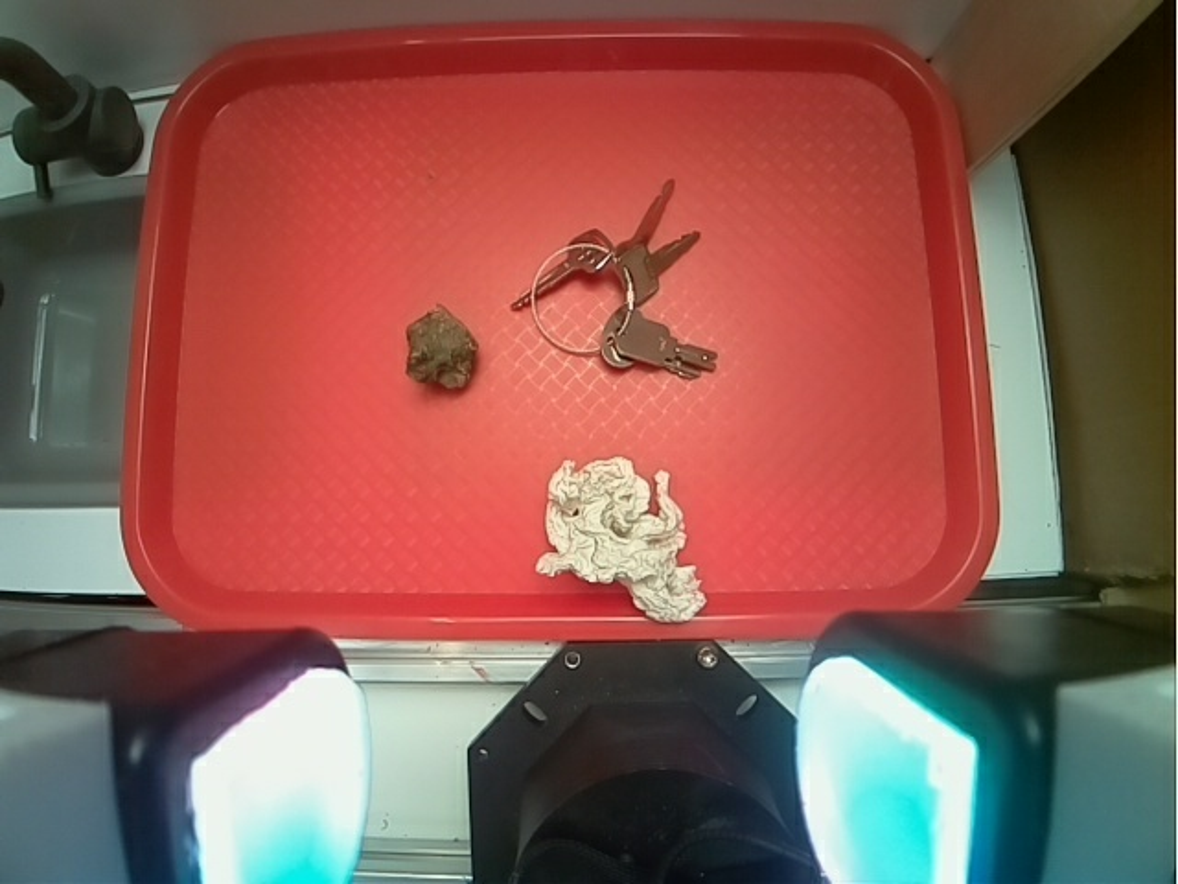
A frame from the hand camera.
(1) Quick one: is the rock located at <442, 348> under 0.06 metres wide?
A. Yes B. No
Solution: A
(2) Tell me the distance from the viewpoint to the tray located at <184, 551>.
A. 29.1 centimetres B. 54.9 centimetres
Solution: A
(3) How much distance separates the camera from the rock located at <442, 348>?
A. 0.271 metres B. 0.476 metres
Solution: A
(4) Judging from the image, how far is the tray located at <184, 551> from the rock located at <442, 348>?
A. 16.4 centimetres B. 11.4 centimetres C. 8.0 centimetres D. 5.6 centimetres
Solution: A
